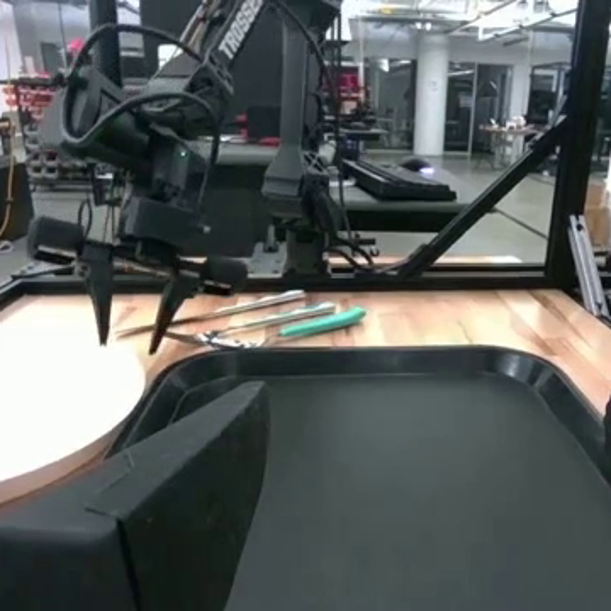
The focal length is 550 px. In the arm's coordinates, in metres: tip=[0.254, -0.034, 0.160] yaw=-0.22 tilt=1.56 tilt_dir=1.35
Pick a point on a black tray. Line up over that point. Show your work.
Black tray: at (442, 506)
Where the gripper would land: below the image
Offset right in the image ≈ 0.031 m
Offset up in the image ≈ 0.199 m
Image right, in the arm's axes = (cos(yaw), sin(yaw)) = (cos(-0.22), sin(-0.22)) = (0.976, -0.218)
Image up, in the arm's axes = (-sin(yaw), cos(yaw)) = (0.218, 0.976)
Move = offset right · image right + offset up · image up = 0.031 · (0.976, -0.218) + 0.199 · (0.218, 0.976) = (0.074, 0.187) m
Target = tip + move = (0.254, -0.034) + (0.074, 0.187) = (0.328, 0.153) m
Length of the move = √(0.074² + 0.187²) = 0.201 m
Lined up before moving (within 0.02 m)? 0.201 ≥ 0.02, so no
